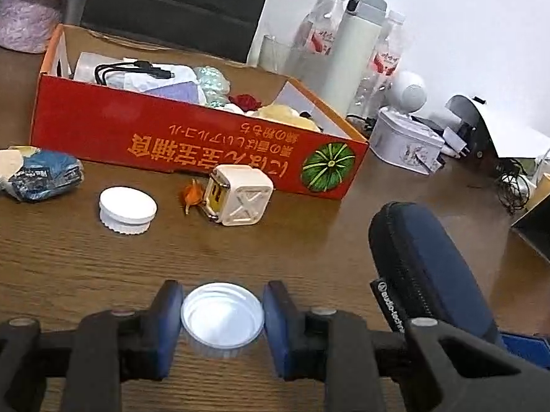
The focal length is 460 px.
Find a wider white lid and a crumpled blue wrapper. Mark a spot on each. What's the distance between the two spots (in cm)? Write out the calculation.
Wider white lid: at (129, 210), depth ~ 31.5 cm
Crumpled blue wrapper: at (33, 172), depth ~ 31.1 cm
Difference across the image ~ 7.5 cm
Depth difference = 31.5 - 31.1 = 0.4 cm
Distance = sqrt(difference across the image**2 + depth difference**2) = sqrt(7.5**2 + 0.4**2) = 7.5 cm
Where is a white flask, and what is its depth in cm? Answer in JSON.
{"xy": [352, 47], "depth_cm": 66.4}
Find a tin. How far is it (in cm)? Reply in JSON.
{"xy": [405, 138], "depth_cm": 66.0}
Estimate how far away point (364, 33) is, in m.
0.652
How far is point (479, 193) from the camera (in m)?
0.711
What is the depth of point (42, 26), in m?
0.613
